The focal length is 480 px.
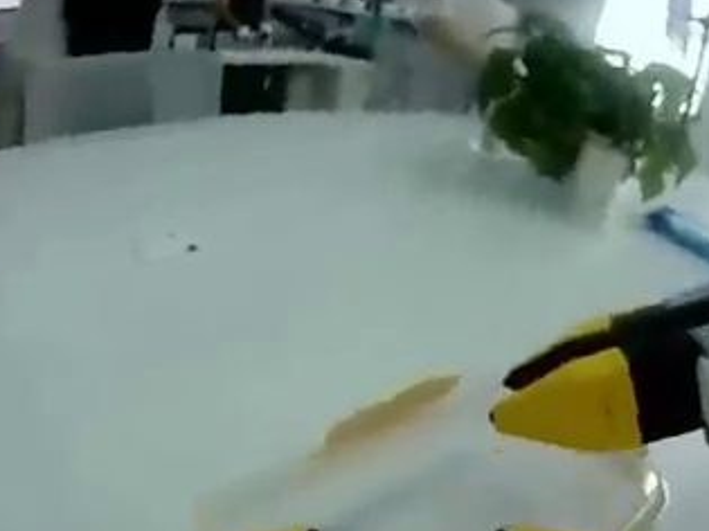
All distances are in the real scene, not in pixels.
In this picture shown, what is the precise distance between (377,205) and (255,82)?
133.97 inches

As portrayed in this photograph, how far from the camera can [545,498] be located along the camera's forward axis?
22.7 cm

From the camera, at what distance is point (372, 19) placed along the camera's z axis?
3975 mm

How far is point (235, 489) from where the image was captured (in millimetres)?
222

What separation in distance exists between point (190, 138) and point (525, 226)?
60.6cm

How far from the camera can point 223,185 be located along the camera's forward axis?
60.7cm

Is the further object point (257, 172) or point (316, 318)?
point (257, 172)

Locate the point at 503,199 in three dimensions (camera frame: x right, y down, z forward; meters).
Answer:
(0.219, -0.102, 0.684)

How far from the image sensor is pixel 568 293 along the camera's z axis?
44.5 cm

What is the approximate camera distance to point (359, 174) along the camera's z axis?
0.707 metres

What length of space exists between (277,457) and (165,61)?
2.994ft

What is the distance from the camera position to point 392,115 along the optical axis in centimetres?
122.1

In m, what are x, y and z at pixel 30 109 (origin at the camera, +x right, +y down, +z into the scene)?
(-0.650, -0.322, 0.753)

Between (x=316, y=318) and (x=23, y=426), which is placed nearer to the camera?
(x=23, y=426)

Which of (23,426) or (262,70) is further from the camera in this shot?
(262,70)

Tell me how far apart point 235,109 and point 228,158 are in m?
3.096

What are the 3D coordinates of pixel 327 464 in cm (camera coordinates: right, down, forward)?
(-1.6, 10.7, 24.2)

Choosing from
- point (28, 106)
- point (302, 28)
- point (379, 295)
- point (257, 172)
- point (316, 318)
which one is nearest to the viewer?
point (316, 318)

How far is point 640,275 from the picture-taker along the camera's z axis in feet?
1.675

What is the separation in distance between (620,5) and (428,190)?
5.529 meters

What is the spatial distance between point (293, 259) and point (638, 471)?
33.6 cm

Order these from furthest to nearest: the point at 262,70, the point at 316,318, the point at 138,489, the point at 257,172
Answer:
1. the point at 262,70
2. the point at 257,172
3. the point at 316,318
4. the point at 138,489

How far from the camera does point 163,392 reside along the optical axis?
276 mm
